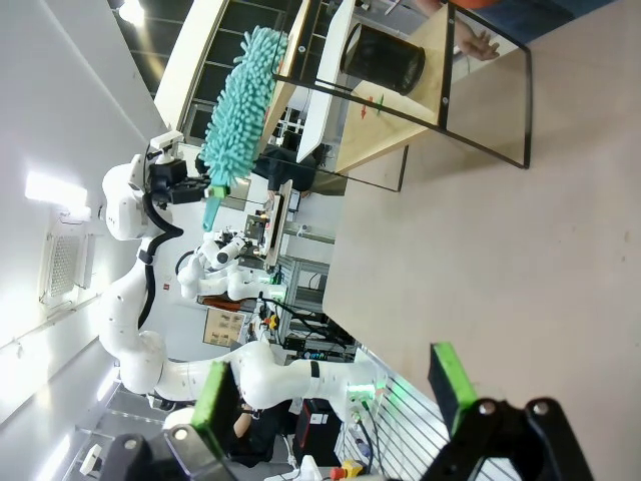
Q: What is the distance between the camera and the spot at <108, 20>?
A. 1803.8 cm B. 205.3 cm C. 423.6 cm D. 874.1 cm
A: B.
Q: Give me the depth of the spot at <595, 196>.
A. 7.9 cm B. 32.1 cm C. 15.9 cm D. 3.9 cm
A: B.
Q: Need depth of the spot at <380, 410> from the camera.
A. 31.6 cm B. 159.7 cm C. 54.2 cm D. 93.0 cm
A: D.
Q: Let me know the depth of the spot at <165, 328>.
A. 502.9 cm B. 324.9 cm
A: A.
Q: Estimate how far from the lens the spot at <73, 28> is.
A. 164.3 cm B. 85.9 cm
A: A.
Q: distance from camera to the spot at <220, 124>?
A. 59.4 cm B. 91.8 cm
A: A.
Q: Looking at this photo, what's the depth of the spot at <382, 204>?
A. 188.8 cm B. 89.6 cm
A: B.
